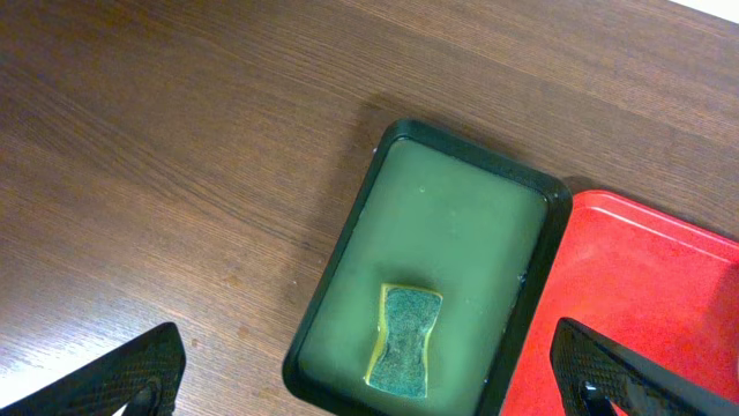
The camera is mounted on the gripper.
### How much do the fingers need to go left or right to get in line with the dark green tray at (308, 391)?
Left 2.2 in.

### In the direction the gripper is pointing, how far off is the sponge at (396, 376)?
6.3 in.

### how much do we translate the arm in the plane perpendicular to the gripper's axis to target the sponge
Right 0.9 in, down 8.1 in.

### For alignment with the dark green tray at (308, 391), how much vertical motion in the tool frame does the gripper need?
Down 8.9 in.

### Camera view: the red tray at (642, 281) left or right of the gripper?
Right.

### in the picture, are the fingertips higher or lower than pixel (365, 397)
Higher.

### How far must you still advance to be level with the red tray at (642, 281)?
9.1 in.

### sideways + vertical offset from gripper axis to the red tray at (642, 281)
Right 10.8 in, down 6.2 in.

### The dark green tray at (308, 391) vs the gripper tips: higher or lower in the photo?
Lower.

